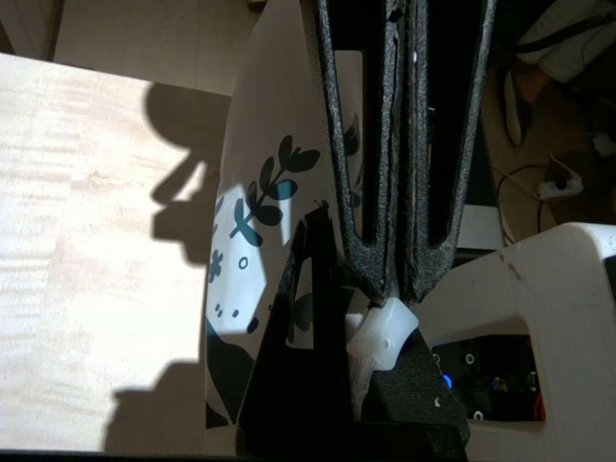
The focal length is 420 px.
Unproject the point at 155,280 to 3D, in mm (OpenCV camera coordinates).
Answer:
(-95, 31, 255)

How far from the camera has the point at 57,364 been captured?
0.732 feet

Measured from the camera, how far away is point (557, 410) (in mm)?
206

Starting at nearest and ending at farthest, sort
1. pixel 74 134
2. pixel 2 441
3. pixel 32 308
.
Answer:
pixel 2 441 < pixel 32 308 < pixel 74 134

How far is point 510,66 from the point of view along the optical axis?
1.478m

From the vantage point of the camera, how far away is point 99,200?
0.858ft

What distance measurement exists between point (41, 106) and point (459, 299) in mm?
312

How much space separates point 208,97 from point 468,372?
35.2 centimetres

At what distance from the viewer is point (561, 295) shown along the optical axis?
209 millimetres

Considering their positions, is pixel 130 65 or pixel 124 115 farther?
pixel 130 65

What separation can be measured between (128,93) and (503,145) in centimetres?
149.8

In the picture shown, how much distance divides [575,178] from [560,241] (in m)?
1.547

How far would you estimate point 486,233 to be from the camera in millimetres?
457

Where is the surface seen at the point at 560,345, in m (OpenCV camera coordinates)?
(0.123, 0.056, 0.206)

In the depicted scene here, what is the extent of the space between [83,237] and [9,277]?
44 millimetres

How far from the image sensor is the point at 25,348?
0.221 m

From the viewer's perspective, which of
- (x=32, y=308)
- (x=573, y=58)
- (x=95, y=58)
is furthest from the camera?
(x=573, y=58)

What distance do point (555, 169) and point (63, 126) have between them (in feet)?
5.568

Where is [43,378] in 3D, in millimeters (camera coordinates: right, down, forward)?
(-143, 80, 219)

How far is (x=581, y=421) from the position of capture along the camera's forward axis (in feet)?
0.632

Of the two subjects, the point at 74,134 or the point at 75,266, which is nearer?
the point at 75,266

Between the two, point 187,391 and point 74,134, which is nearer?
point 187,391

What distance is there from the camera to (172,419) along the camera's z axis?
0.231 metres
